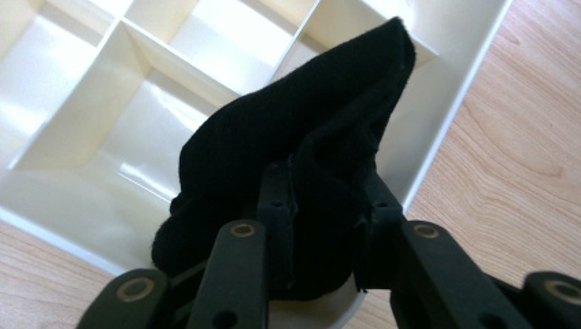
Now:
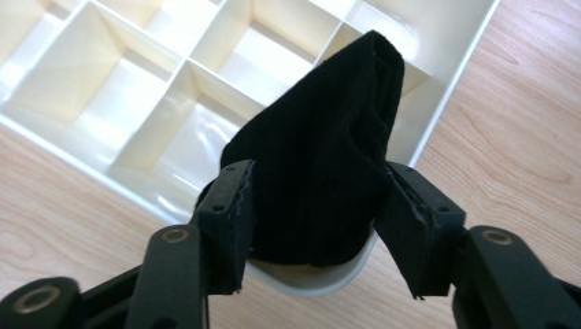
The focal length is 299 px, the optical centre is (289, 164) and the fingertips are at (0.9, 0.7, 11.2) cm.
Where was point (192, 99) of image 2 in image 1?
[137, 74]
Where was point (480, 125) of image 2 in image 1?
[476, 113]
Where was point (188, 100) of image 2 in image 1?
[131, 75]
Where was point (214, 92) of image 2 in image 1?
[167, 68]
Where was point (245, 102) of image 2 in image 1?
[208, 83]
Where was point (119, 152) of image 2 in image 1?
[25, 150]
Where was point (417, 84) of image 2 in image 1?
[421, 63]
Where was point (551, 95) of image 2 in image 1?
[550, 80]
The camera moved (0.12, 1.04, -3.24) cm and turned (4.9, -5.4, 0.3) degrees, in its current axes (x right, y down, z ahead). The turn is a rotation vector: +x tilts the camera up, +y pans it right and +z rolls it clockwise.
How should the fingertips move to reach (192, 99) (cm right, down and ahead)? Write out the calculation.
Match in image 1: (137, 74)
Lens distortion: small
Corrected for the turn = (137, 74) rotated by (-4.9, 5.4, -0.3) degrees = (173, 105)
Disparity in x = 173 − 192 = -19 px
Pixels from centre = 173 − 289 = -116 px
Depth = (focal length × move right − pixels from centre × move ahead) / disparity = (299 × 0.12 − (-116) × (-3.24)) / (-19) = (35.88 − 375.84) / (-19) = -339.96 / (-19) = 17.9 cm
Right of the camera = (x − centre x) × depth / focal length = (192 − 289) × 17.9 / 299 = -5.8 cm
Down from the camera = (y − centre y) × depth / focal length = (99 − 164) × 17.9 / 299 = -3.9 cm
From the fingertips = (right, down, depth) − fingertips = (-5.8, -3.9, 17.9) − (0.9, 0.7, 11.2) = (-6.7, -4.6, 6.7) cm
Would the fingertips close on that exact spot? no
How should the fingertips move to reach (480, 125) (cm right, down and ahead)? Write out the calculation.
Match in image 1: (476, 113)
Lens distortion: small
Corrected for the turn = (476, 113) rotated by (-4.9, 5.4, -0.3) degrees = (515, 135)
Disparity in x = 515 − 480 = 35 px
Pixels from centre = 515 − 289 = 226 px
Depth = (focal length × move right − pixels from centre × move ahead) / disparity = (299 × 0.12 − 226 × (-3.24)) / 35 = (35.88 − (-732.24)) / 35 = 768.12 / 35 = 21.9 cm
Right of the camera = (x − centre x) × depth / focal length = (480 − 289) × 21.9 / 299 = 14.0 cm
Down from the camera = (y − centre y) × depth / focal length = (125 − 164) × 21.9 / 299 = -2.9 cm
From the fingertips = (right, down, depth) − fingertips = (14.0, -2.9, 21.9) − (0.9, 0.7, 11.2) = (13.1, -3.6, 10.7) cm
Would the fingertips close on that exact spot? no
